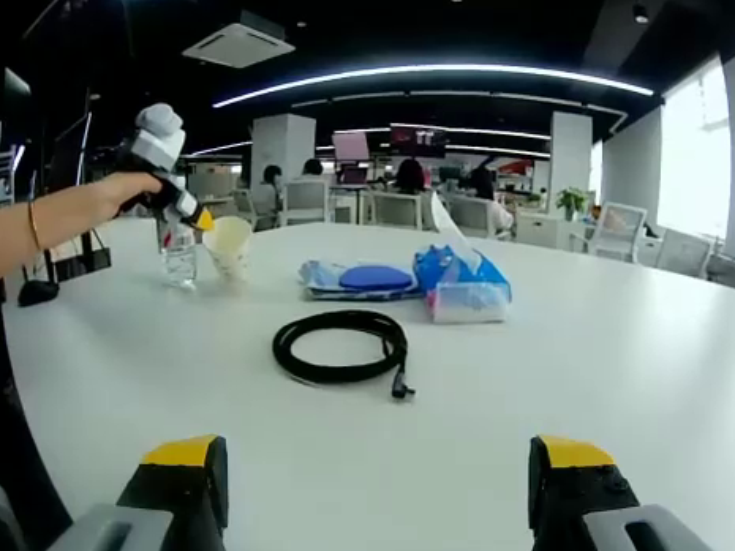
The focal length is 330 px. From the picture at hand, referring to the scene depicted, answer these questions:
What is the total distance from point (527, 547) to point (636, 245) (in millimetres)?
3061

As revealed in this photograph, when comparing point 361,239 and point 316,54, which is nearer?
point 361,239

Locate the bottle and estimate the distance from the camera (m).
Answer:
(177, 254), 0.471 m

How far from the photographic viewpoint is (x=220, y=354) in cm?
29.4

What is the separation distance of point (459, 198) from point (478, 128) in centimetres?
343.2

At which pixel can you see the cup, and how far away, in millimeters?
(228, 247), 449 millimeters

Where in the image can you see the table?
[658,382]

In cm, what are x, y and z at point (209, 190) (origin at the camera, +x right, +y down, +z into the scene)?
(-262.6, -145.4, 502.1)

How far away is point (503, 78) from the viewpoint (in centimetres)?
413.8

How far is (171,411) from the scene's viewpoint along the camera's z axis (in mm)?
204

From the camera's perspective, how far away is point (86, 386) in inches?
8.22

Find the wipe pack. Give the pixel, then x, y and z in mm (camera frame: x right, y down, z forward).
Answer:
(358, 280), at (-14, 7, 492)

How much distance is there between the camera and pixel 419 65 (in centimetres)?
384.4

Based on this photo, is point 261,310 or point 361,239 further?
point 361,239

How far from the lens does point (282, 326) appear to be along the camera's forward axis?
365mm

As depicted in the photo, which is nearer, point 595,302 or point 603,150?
point 595,302

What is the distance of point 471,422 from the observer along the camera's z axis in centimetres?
21.3

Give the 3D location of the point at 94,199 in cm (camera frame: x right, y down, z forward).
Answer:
(-29.5, -8.8, 26.6)

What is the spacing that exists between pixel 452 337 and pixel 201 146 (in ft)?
20.787

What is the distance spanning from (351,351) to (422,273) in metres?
0.175

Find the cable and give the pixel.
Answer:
(342, 343)

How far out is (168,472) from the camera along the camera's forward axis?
0.069 meters
